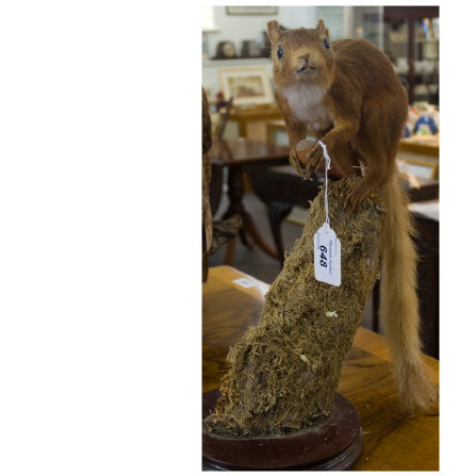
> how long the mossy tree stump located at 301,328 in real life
221 millimeters
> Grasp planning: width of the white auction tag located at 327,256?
21 millimeters
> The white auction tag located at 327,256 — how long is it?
47 millimeters
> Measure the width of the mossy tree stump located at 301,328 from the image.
75 millimeters
